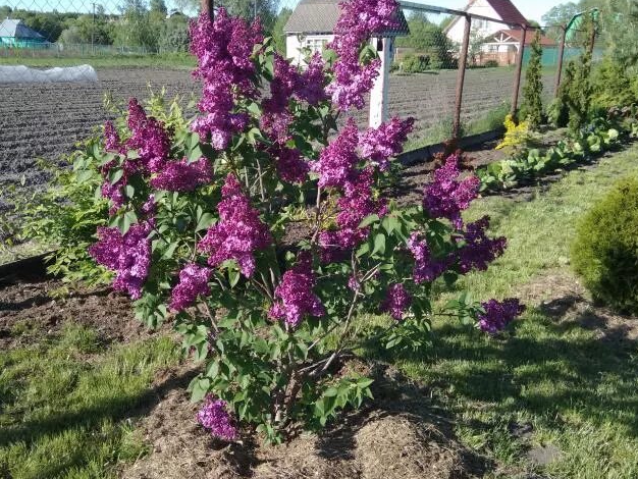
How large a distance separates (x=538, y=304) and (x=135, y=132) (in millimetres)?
3317

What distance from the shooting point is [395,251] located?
230 centimetres

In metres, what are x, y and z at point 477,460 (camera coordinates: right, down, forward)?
(0.66, 0.92, 2.56)

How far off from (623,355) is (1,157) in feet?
31.8

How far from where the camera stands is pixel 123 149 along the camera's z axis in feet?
6.55

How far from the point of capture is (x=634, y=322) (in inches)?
166

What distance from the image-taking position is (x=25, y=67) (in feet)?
89.2

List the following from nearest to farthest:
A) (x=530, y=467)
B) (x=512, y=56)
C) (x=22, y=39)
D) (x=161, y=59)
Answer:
(x=530, y=467), (x=161, y=59), (x=22, y=39), (x=512, y=56)

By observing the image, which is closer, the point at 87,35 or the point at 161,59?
the point at 87,35

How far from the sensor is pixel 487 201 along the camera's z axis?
272 inches

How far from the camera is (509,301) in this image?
2.56m

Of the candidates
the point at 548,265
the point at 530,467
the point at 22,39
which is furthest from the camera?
the point at 22,39

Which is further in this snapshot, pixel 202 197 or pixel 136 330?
pixel 136 330

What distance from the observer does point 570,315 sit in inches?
166

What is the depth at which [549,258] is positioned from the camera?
201 inches

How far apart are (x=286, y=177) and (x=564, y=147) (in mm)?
7969

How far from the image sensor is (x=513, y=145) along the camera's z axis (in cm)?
950

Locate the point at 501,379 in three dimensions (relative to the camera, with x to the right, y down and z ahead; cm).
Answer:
(98, 75, 330)

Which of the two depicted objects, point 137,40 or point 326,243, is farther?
point 137,40

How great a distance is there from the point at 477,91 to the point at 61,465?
26679mm

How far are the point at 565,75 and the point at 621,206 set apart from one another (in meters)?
9.68

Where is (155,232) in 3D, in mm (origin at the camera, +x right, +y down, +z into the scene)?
(-565, -23, 2038)

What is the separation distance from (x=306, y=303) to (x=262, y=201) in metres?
0.56
